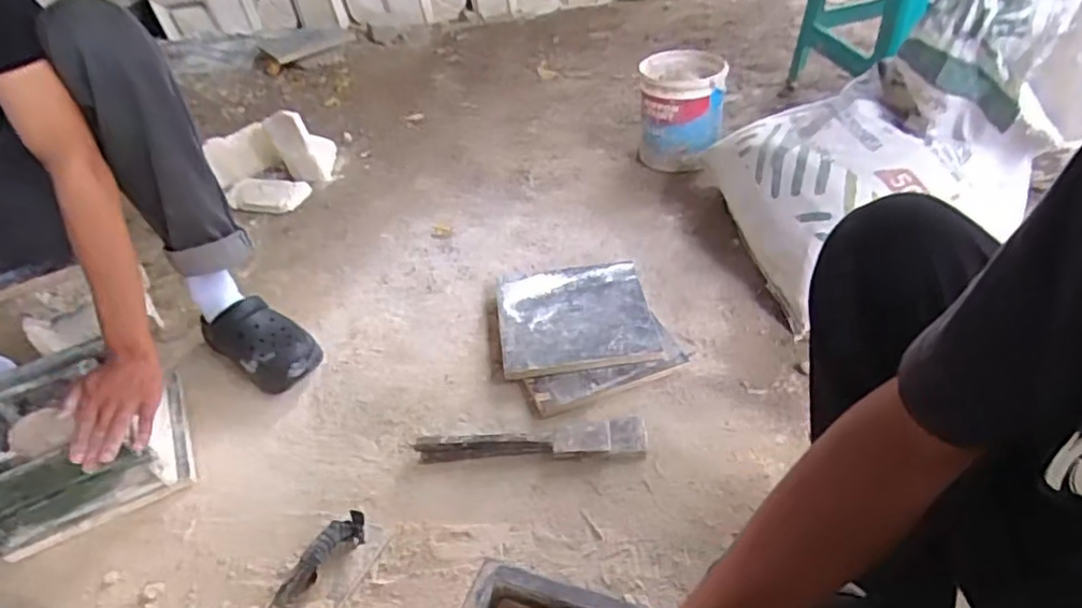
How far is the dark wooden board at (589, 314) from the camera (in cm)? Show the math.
Endpoints: (499, 345), (658, 321)
True size ≈ 26.9 cm
Size in pixels = sqrt((658 - 499)^2 + (345 - 321)^2) = 161 px
Focal length ≈ 660 px
Distance from the camera = focal length * true size / size in pixels = 660 * 26.9 / 161 = 110.3 cm
